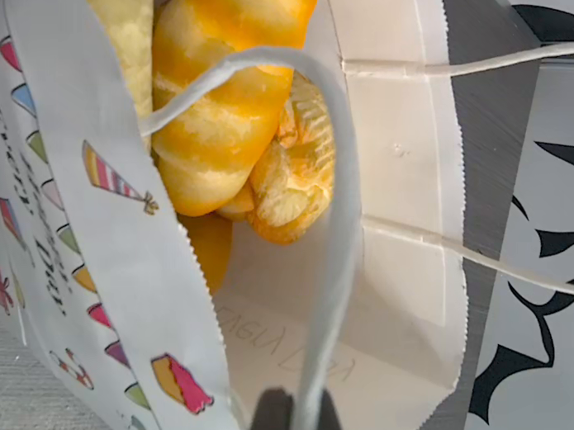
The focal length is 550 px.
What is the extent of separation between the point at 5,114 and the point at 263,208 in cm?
11.9

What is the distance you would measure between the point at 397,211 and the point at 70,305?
5.66 inches

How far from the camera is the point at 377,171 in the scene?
10.22 inches

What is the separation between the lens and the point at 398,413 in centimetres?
26.1

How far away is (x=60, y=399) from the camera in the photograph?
0.428 metres

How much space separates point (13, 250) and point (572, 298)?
0.848m

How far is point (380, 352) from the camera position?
283 millimetres

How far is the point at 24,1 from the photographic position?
0.158 m

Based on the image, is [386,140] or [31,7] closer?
[31,7]

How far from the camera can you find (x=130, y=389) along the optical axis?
207 mm

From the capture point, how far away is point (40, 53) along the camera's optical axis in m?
0.160

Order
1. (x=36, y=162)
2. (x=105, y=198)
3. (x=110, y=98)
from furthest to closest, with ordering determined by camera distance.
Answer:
1. (x=36, y=162)
2. (x=105, y=198)
3. (x=110, y=98)

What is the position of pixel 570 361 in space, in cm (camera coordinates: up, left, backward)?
(-19.3, -42.1, -87.7)

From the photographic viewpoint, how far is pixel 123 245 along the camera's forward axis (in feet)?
0.550

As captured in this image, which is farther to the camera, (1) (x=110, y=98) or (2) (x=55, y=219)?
(2) (x=55, y=219)

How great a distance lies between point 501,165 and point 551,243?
0.144 m

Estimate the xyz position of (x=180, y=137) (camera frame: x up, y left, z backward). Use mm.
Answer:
(33, 46, -237)

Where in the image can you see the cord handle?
[346, 205]
